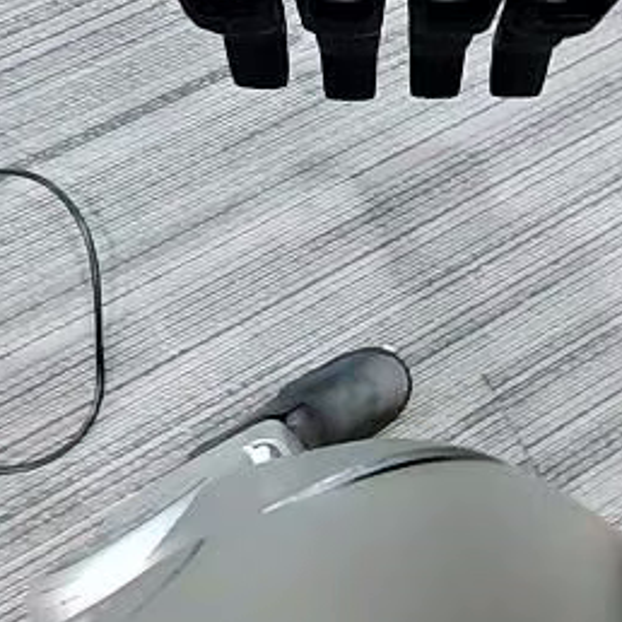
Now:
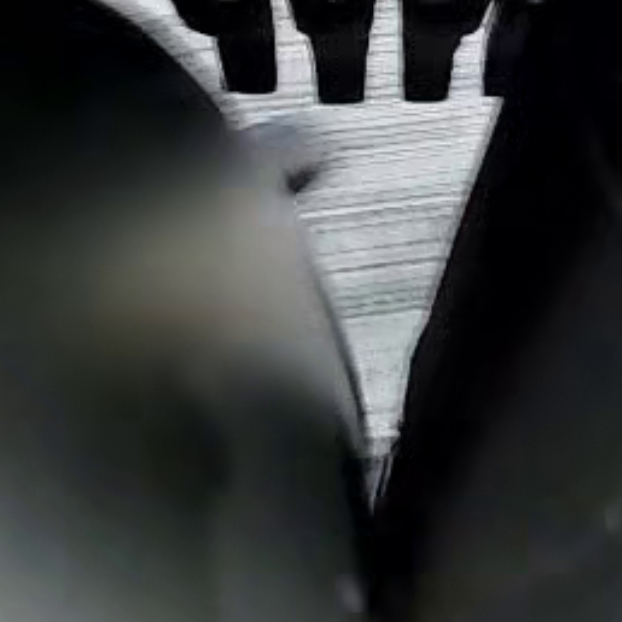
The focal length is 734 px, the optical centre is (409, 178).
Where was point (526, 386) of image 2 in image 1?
on the gripper
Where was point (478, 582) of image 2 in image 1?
on the gripper
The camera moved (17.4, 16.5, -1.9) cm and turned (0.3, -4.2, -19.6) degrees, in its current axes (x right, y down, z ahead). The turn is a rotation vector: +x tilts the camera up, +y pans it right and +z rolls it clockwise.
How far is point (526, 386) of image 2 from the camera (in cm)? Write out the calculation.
Same point in image 1: it moves with the camera, so can't triangulate
Depth ~ 6.2 cm
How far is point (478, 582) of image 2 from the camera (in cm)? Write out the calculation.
Same point in image 1: it moves with the camera, so can't triangulate
Depth ~ 7.4 cm
